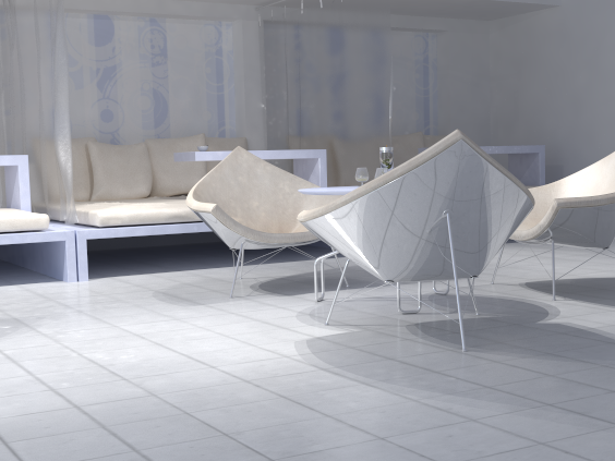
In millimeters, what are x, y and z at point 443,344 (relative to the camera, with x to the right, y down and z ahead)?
(484, 408, 3421)

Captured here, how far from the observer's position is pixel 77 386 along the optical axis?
9.67 ft

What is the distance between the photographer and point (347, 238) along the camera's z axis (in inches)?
138

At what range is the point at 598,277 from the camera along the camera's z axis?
5.17 metres

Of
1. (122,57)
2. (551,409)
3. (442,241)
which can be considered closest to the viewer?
(551,409)

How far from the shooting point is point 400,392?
2735 mm

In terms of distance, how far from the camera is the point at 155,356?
3.37m

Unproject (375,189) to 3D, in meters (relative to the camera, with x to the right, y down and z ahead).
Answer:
(0.24, -0.14, 3.35)

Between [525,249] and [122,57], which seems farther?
[122,57]

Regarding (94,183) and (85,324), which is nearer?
(85,324)

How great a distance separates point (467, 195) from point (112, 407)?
144 cm

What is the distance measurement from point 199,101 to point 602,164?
13.9 ft

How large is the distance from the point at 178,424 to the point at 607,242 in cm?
277

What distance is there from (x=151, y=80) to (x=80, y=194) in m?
1.24

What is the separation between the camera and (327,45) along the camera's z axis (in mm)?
7370

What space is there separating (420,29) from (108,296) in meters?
5.29

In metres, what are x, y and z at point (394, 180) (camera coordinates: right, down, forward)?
(0.30, -0.17, 3.32)

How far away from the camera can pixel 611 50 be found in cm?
822

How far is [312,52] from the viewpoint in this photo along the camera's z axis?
755 cm

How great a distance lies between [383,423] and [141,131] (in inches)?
238

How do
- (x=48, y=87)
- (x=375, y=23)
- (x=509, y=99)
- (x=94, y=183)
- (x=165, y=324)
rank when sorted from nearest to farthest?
(x=165, y=324) < (x=48, y=87) < (x=375, y=23) < (x=94, y=183) < (x=509, y=99)

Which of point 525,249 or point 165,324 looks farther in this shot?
point 525,249

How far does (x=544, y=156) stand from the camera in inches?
331
